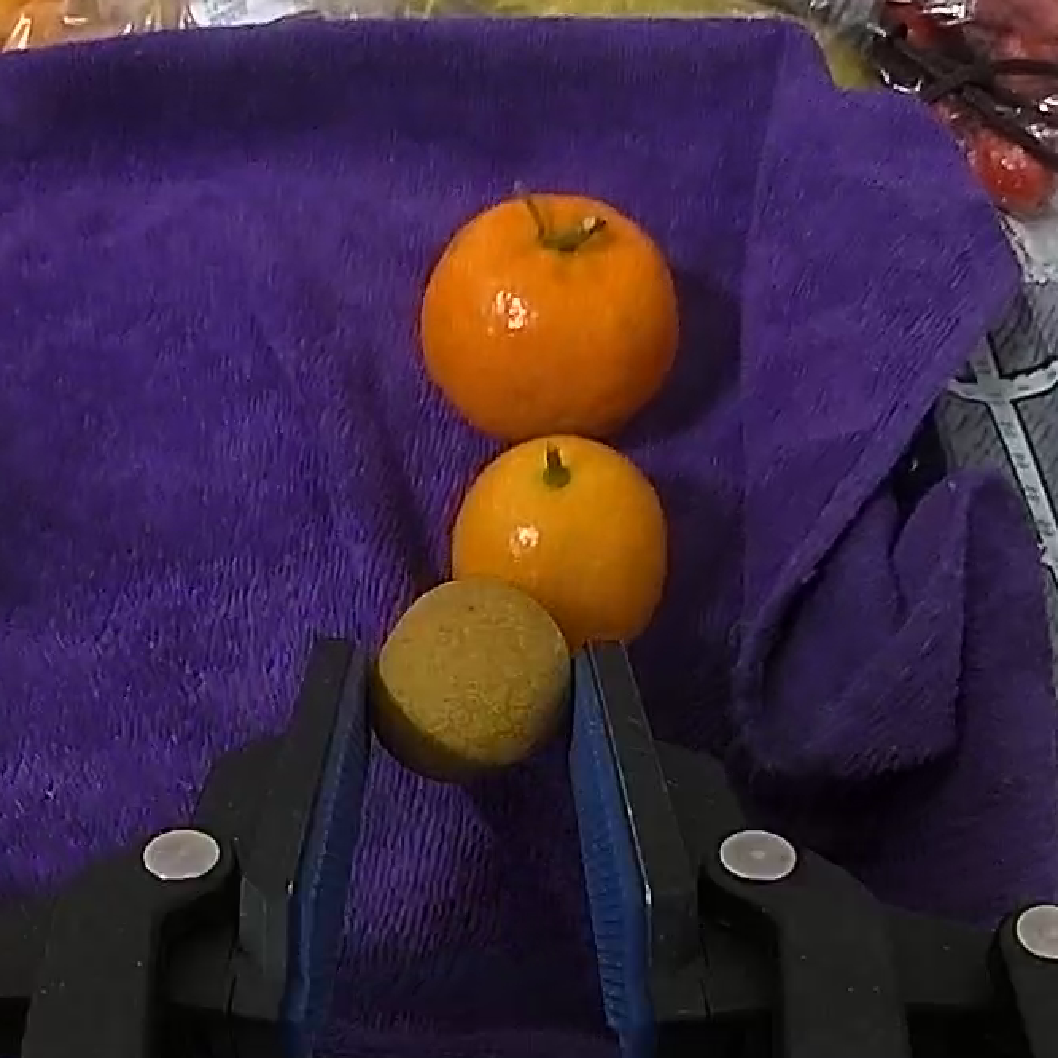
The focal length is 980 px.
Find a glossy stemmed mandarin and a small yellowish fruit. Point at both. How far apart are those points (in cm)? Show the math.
Glossy stemmed mandarin: at (559, 536), depth ≈ 12.8 cm
Small yellowish fruit: at (471, 680), depth ≈ 10.9 cm
Difference across the image ≈ 1.8 cm
Depth difference = 12.8 - 10.9 = 1.9 cm
Distance = √(difference across the image² + depth difference²) = √(1.8² + 1.9²) = 2.6 cm
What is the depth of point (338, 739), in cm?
9.4
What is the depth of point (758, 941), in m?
0.069
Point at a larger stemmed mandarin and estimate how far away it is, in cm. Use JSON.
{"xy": [548, 314], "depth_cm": 15.0}
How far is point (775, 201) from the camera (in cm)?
18.1
